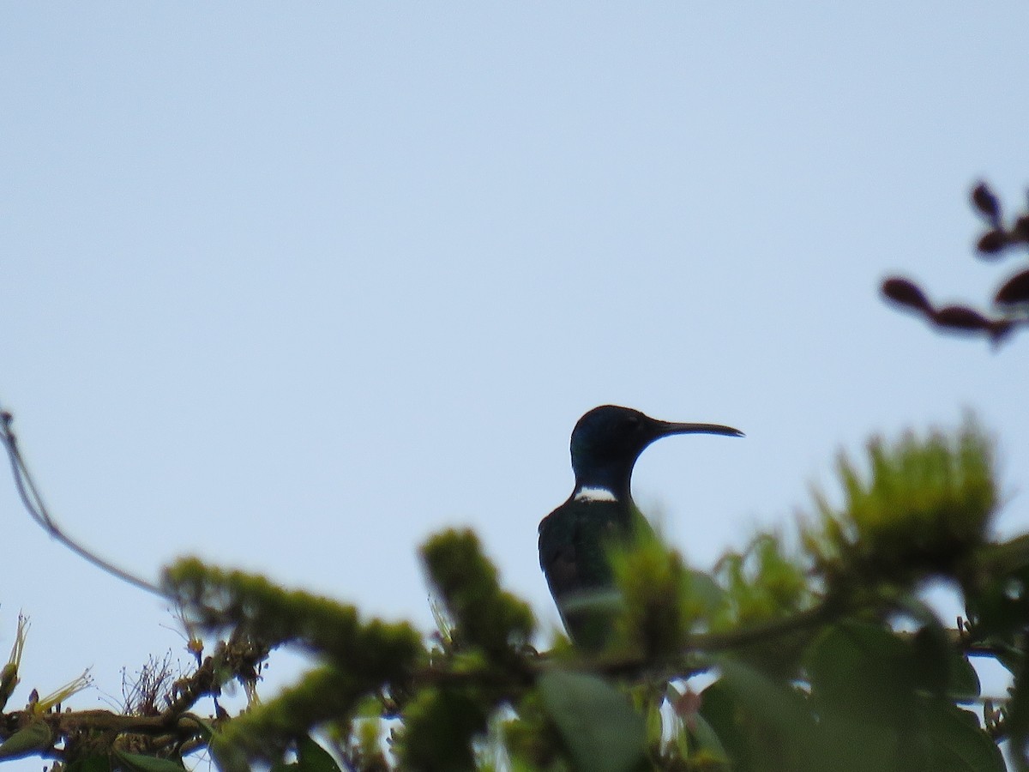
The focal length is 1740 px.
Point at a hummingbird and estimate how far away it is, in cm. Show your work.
Pixel: (601, 515)
Endpoints: (568, 633), (634, 411)
Apparent size = √((634 − 568)² + (633 − 411)²) = 232 px
True size ≈ 5.4 cm
Distance = focal length × true size / apparent size = 1740 × 5.4 / 232 = 40.5 cm
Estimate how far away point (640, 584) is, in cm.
18.0
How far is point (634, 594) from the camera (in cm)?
18.0
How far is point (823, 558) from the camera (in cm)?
18.0
